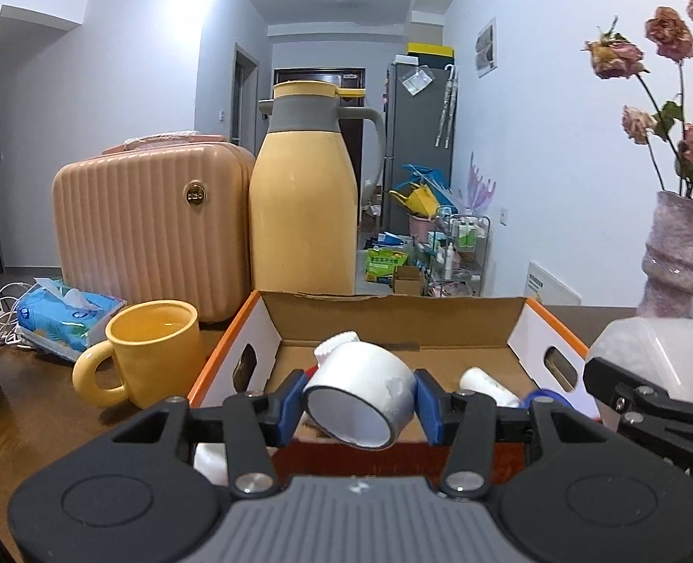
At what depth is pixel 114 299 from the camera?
0.396 meters

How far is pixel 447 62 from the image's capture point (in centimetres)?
257.7

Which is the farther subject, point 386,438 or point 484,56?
point 484,56

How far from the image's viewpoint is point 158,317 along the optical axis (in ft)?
1.139

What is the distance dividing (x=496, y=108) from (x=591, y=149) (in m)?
0.997

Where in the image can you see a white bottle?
(487,383)

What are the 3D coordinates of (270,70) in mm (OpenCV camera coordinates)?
(-1014, -2741, 4039)

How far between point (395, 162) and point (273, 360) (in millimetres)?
2705

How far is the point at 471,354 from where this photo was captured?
0.411 m

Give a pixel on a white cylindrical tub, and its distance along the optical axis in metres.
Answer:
(362, 388), 0.123 metres

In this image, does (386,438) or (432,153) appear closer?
(386,438)

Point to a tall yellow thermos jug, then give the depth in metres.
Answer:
(304, 209), 0.406 metres

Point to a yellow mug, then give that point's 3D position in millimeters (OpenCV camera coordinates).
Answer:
(154, 352), at (-165, 59, 274)

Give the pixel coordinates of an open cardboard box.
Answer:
(395, 315)

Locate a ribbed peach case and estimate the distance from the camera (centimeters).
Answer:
[154, 227], 40.2 centimeters

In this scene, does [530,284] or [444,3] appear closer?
[530,284]

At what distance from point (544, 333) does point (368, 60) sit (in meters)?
4.639

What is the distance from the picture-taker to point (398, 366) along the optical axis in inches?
5.26

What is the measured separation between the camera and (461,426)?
0.268 ft

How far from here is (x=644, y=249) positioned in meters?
0.721

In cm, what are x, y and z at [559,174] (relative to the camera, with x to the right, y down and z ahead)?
(81.6, -42.0, 117.4)

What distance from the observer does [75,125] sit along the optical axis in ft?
7.451

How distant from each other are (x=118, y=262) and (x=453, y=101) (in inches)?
113.24
